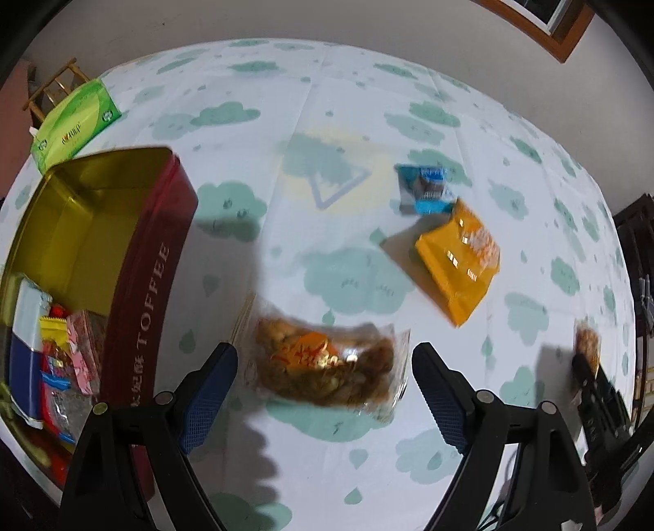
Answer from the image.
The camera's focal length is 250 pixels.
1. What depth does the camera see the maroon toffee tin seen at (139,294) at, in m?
About 0.104 meters from the camera.
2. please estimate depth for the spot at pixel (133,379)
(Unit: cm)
Roughly 9.7 centimeters.
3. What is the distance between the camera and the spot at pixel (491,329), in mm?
About 157 millimeters.
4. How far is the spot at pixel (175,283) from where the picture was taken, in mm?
I'd estimate 141 millimeters.
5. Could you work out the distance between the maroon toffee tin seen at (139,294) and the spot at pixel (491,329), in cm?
22.9 centimeters
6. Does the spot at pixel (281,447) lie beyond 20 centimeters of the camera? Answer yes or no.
no
